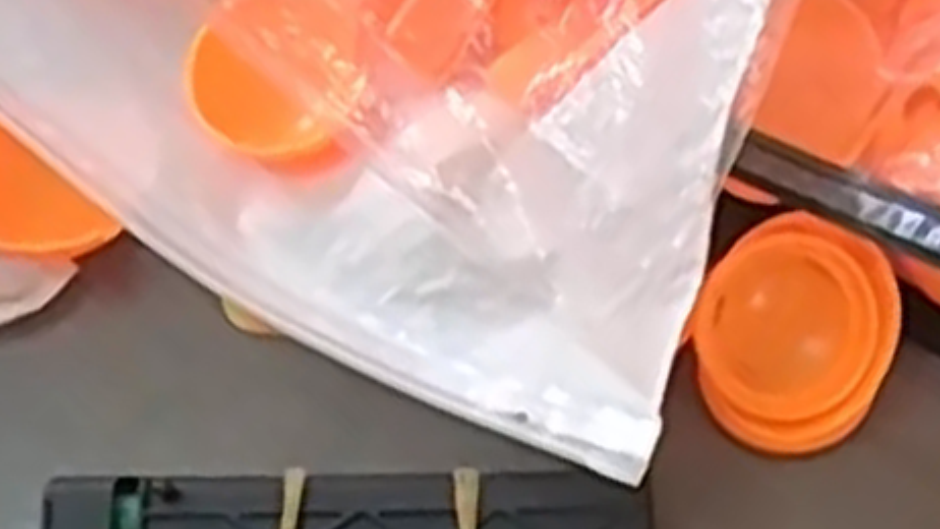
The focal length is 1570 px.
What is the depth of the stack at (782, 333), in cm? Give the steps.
Endpoints: (795, 211), (795, 456)
Real size ≈ 4.7 cm
Size in pixels = 456 − 211 = 245 px
Depth = focal length × real size ÷ size in pixels = 1570 × 4.7 ÷ 245 = 30.1 cm
